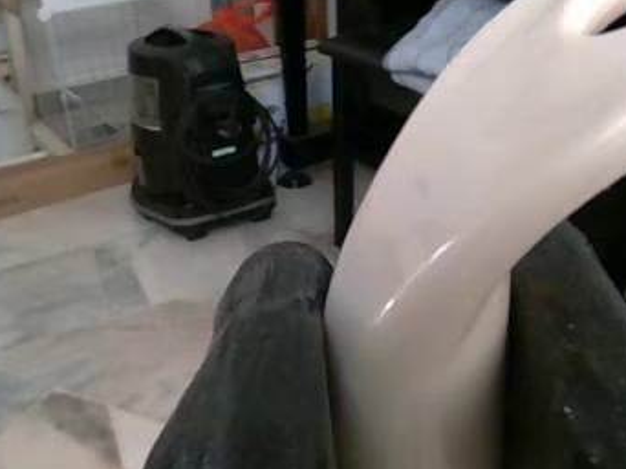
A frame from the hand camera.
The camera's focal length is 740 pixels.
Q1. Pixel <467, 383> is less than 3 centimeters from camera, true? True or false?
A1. false

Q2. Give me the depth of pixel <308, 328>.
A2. 7.2 centimeters

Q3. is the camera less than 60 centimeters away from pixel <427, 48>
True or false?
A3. false

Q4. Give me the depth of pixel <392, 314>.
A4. 6.6 centimeters

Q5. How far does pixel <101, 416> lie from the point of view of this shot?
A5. 116.9 centimeters

